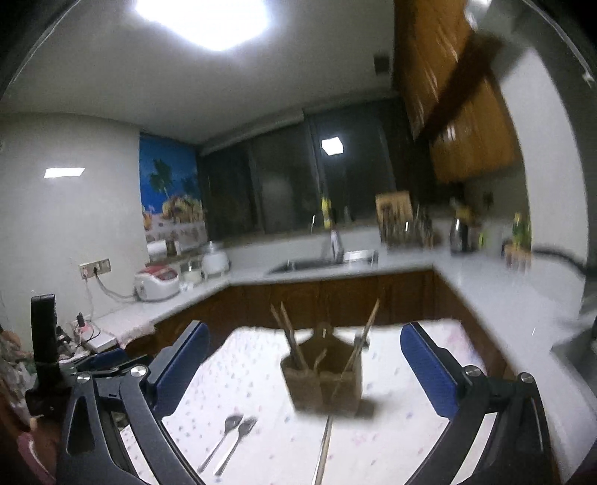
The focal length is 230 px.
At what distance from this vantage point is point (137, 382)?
0.178 feet

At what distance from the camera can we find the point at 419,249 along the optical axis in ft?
5.207

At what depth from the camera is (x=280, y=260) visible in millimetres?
2119

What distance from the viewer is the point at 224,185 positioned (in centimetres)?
236.5

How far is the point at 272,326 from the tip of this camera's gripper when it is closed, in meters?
1.589

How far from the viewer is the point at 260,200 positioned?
227.5cm

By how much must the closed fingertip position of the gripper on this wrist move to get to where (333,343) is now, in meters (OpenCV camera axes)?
(0.057, 0.138, 0.301)

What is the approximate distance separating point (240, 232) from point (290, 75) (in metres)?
1.641

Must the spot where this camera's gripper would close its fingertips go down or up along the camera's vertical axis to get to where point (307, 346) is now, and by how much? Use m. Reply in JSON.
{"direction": "down", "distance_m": 0.151}

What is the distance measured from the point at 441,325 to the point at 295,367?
0.479m

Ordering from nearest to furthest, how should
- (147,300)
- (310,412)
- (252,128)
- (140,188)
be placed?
(310,412) < (147,300) < (140,188) < (252,128)

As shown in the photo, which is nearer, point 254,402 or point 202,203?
point 254,402

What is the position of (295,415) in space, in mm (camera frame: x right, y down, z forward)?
(-18, 340, 401)

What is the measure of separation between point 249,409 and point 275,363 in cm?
19.5

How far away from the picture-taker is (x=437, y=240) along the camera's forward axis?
1644 mm

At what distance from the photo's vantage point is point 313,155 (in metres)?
2.031

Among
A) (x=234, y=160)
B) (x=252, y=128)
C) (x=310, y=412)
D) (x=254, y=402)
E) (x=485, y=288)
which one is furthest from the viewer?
(x=234, y=160)

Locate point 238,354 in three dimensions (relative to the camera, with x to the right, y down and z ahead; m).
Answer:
(-0.214, 0.326, 0.685)

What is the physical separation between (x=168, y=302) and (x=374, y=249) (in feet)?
5.237

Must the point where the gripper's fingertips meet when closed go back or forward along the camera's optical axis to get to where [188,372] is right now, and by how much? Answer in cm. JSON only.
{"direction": "back", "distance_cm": 4.9}

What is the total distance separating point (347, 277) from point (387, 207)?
0.638 meters

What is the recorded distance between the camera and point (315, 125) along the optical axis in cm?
197.6

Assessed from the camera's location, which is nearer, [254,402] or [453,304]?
[254,402]

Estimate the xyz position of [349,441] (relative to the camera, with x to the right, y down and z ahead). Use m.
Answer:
(0.083, 0.337, 0.308)

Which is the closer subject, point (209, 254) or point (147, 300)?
point (147, 300)

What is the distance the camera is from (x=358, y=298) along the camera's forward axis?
1401 mm

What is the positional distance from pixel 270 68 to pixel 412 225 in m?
1.576
